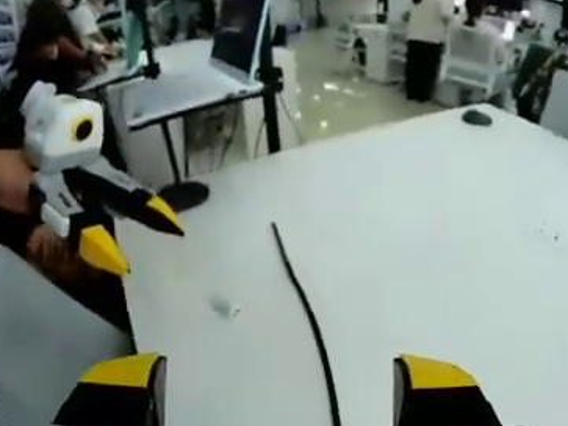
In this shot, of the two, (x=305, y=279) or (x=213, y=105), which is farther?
(x=213, y=105)

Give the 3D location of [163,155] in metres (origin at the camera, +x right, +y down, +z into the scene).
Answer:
(-0.729, -0.344, 1.895)

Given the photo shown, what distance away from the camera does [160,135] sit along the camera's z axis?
1.82 meters

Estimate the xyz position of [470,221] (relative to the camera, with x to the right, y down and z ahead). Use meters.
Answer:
(0.298, 0.016, 0.470)

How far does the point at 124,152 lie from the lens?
6.033 ft

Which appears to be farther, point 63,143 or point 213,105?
point 213,105

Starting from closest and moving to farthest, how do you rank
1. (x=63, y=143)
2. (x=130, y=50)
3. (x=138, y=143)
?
(x=63, y=143), (x=130, y=50), (x=138, y=143)

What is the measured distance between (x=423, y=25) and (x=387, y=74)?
0.98 m

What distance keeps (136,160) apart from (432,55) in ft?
9.63

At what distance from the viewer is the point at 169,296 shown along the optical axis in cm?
38.1

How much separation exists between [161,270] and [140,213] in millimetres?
155

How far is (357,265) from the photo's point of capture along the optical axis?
16.27 inches

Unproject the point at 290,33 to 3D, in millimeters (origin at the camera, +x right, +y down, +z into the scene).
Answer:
(137, -2997, 4981)

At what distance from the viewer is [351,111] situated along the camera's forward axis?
10.177ft

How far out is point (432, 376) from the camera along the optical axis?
0.09m

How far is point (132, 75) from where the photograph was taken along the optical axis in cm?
117.7

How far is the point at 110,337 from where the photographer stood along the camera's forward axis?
0.34m

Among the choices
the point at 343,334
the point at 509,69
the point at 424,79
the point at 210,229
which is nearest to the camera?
the point at 343,334

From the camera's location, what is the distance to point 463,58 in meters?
2.35

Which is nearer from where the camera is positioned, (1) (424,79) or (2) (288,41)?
(1) (424,79)

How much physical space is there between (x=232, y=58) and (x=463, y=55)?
101.56 inches

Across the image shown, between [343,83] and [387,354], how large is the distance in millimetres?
4150

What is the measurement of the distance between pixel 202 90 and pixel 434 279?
53.9cm
